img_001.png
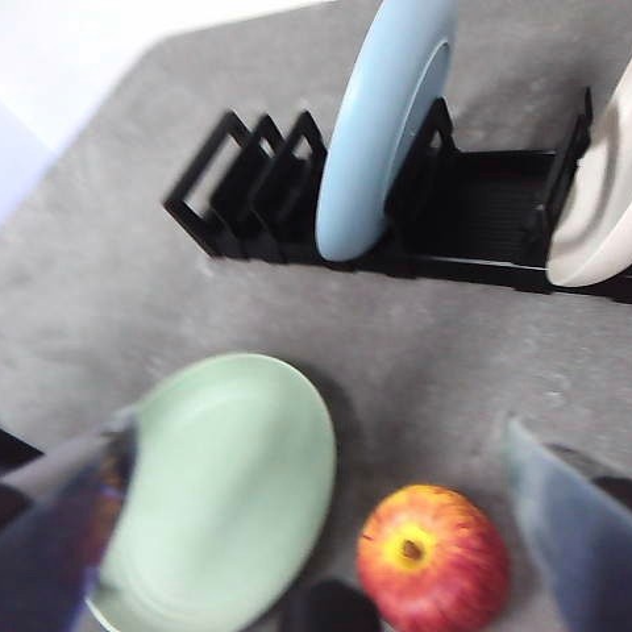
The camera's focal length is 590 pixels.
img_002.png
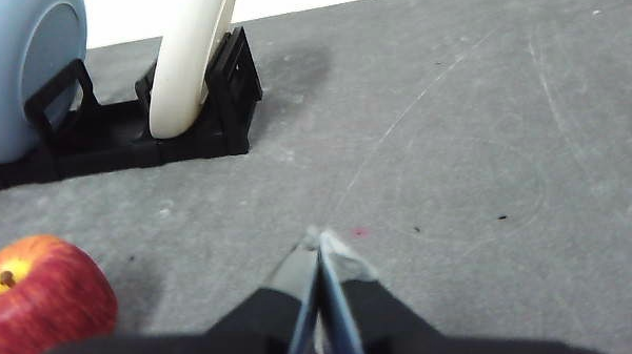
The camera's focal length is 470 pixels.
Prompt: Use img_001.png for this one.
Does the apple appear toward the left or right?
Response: Right.

